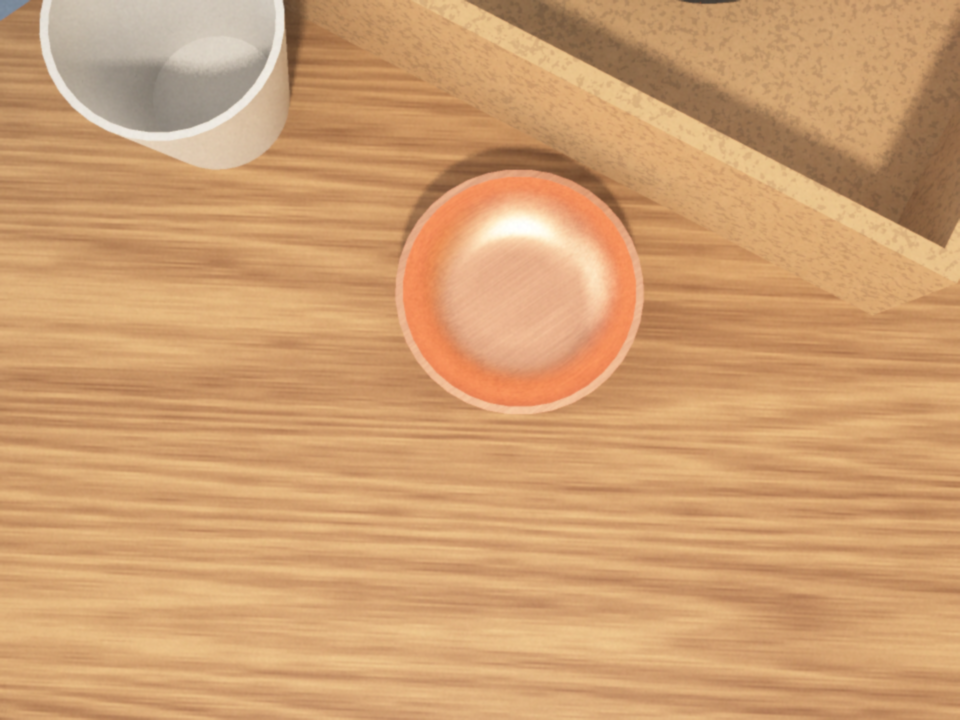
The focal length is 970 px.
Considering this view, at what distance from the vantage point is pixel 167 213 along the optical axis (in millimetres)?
423

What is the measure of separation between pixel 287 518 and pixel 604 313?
0.16 meters

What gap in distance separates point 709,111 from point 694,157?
0.08 metres

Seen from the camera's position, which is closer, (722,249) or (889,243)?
(889,243)

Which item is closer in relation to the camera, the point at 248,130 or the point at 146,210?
the point at 248,130

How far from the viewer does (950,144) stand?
40.3cm

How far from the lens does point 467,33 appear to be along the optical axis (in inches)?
14.06

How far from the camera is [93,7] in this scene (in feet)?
1.23

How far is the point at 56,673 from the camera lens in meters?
0.40

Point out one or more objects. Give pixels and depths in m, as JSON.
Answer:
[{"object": "bowl", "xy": [519, 291], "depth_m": 0.415}]

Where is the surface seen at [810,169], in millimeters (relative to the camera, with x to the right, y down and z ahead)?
(144, -83, 422)

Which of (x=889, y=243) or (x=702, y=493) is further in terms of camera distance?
(x=702, y=493)

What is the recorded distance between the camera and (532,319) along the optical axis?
16.29 inches

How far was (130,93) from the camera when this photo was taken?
406mm

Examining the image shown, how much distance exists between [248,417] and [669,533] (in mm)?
186

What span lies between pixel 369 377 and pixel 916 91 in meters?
0.27

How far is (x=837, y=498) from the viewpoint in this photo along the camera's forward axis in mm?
409

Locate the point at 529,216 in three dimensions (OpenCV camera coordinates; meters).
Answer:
(0.021, -0.062, 0.414)
